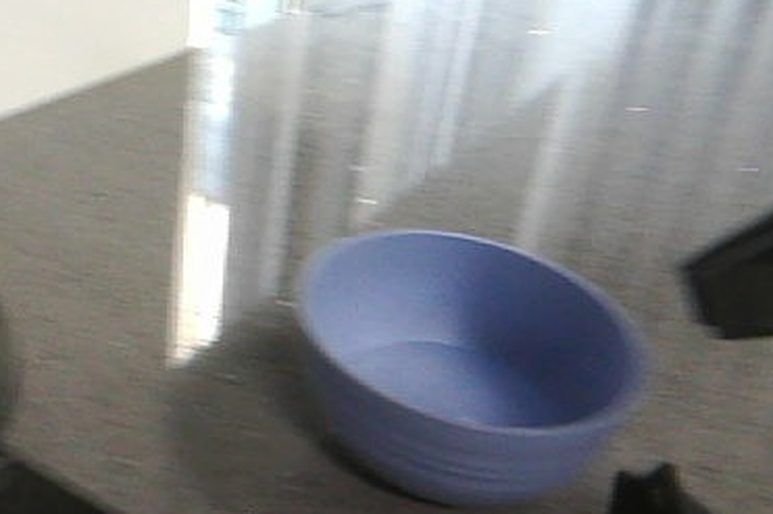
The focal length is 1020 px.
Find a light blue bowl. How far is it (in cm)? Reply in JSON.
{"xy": [471, 369], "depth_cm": 49.5}
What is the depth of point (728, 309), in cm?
30.9
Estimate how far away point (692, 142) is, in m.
0.827
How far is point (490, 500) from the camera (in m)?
0.409
